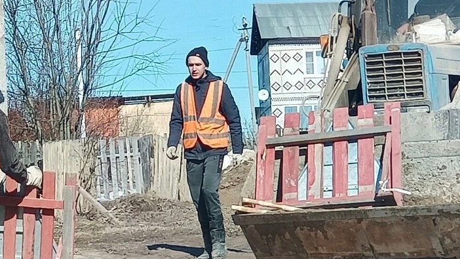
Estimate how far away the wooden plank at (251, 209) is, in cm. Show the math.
Edges: (231, 206), (266, 212)
Actual size ≈ 24.1 cm
Apparent size = √((266 − 231)² + (212 − 206)²) = 36 px
Focal length ≈ 1010 px
Distance from the camera = focal length × actual size ÷ apparent size = 1010 × 24.1 ÷ 36 = 676.1 cm
